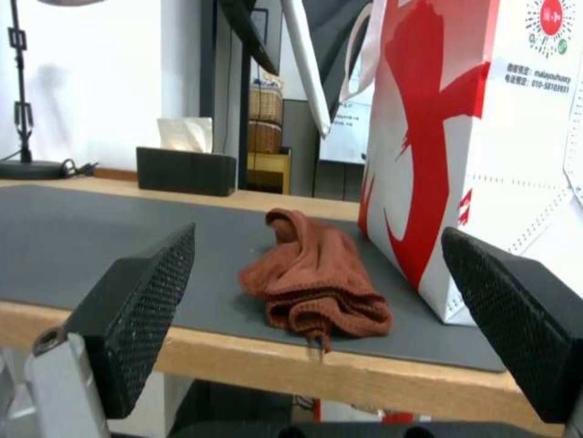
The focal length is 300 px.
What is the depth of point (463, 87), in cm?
28.0
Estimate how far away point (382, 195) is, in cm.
46.0
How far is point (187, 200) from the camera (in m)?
0.683
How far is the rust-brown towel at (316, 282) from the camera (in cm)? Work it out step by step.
True size ≈ 13.5 cm
Edge pixels: (263, 256), (391, 319)
Size in pixels = √((391 − 263)² + (319 − 256)²) = 143 px
Distance = focal length × true size / size in pixels = 300 × 13.5 / 143 = 28.3 cm
